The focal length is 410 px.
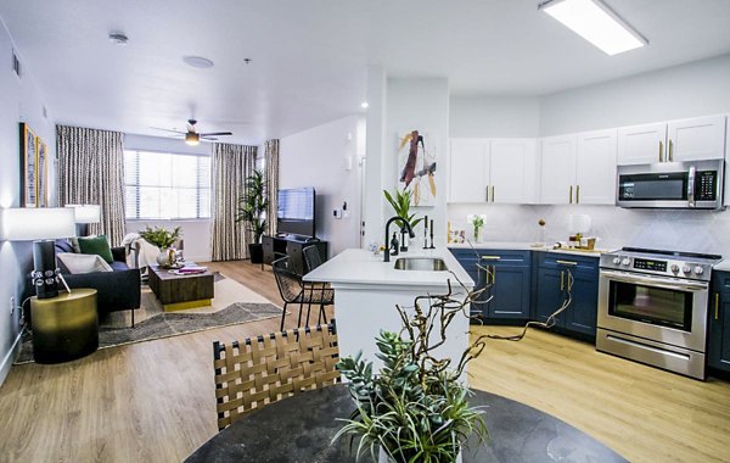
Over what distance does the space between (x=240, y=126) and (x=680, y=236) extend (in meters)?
6.44

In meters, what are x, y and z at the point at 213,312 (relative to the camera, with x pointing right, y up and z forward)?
(-1.83, -0.98, 4.92)

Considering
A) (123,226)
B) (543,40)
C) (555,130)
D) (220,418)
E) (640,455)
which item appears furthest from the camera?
(123,226)

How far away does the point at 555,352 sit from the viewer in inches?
149

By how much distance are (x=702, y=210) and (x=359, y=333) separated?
3374 millimetres

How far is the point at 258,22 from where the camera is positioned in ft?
10.0

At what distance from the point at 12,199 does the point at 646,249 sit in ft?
19.3

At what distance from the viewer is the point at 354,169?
6234 millimetres

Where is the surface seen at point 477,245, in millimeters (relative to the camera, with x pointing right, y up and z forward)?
(1274, -158, 4617)

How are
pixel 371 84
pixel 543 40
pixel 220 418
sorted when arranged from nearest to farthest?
pixel 220 418 < pixel 543 40 < pixel 371 84

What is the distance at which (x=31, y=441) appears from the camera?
7.49 feet

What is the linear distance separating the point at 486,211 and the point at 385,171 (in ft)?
5.03

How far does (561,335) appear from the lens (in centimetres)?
428

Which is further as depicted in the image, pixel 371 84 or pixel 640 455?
pixel 371 84

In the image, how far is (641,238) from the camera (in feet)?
13.5

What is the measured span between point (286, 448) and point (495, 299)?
3.94 metres

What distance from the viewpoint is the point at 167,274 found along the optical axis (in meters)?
5.11

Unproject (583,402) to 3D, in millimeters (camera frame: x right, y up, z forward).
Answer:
(1500, -1174, 2801)

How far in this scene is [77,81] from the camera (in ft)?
15.2

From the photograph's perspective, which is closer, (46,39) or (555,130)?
(46,39)

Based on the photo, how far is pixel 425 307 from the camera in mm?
2568

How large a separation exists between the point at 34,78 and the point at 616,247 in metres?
6.57

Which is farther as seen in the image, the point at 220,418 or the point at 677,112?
the point at 677,112
